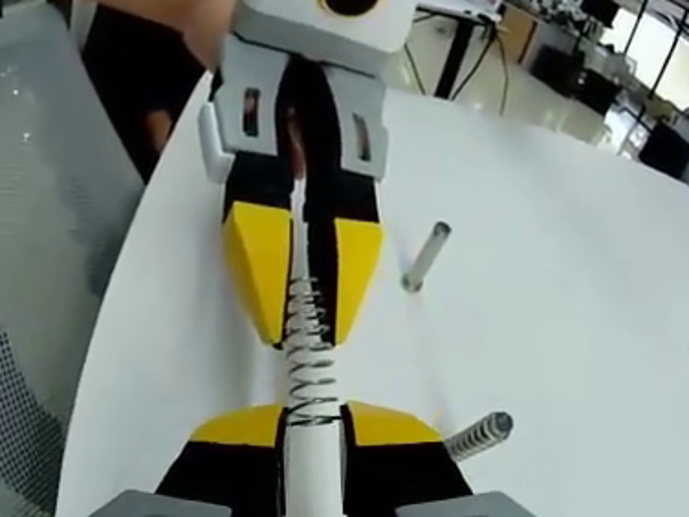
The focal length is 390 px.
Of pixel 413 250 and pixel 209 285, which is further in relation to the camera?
pixel 413 250

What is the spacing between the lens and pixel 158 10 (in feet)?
0.640

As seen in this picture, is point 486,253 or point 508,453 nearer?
point 508,453

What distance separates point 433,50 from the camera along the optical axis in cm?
326.8

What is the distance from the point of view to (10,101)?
150 mm

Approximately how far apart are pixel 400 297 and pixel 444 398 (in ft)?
0.259

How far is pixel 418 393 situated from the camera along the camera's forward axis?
22.4 centimetres

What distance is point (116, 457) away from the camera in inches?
6.01

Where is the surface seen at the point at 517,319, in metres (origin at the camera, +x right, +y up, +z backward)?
(0.138, -0.049, -0.284)

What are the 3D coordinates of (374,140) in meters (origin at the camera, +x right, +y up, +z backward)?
(0.014, 0.052, -0.166)

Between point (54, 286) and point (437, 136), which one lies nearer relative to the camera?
point (54, 286)

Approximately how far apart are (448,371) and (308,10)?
0.716 feet

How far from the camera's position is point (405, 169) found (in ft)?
1.287

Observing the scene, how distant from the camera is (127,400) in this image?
17.5 cm

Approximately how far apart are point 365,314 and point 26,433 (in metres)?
0.228

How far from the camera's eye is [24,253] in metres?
0.169

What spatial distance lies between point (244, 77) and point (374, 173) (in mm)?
68
